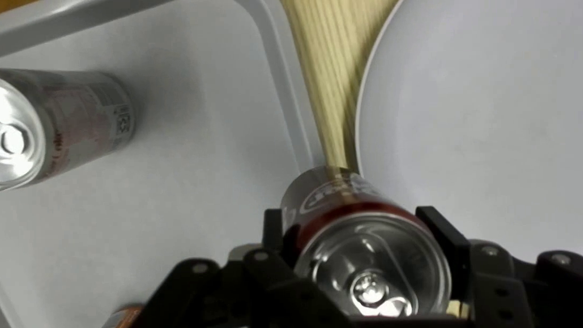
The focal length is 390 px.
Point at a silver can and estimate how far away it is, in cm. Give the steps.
Position in the image: (81, 120)
Edge pixels: (34, 70), (34, 184)
Size in the image = 184 - 70 = 114 px
Physical size: about 5.6 cm
Depth = focal length * physical size / size in the image = 390 * 5.6 / 114 = 19.2 cm
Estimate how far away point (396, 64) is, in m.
0.255
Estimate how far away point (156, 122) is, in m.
0.274
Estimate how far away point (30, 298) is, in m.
0.315
